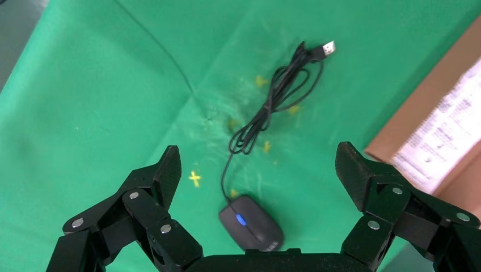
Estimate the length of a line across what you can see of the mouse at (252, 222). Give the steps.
Actual span ~ 6.2 cm
Edges: (235, 240), (265, 210)
Apparent span = sqrt((265 - 235)**2 + (240 - 210)**2) = 42 px
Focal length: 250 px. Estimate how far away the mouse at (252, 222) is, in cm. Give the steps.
Distance from the camera = focal length * actual span / apparent span = 250 * 6.2 / 42 = 36.9 cm
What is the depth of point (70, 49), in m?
0.258
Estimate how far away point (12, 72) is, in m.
0.259
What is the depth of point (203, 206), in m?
0.347
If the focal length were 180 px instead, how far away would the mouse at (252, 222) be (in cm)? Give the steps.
Distance from the camera = focal length * actual span / apparent span = 180 * 6.2 / 42 = 26.6 cm
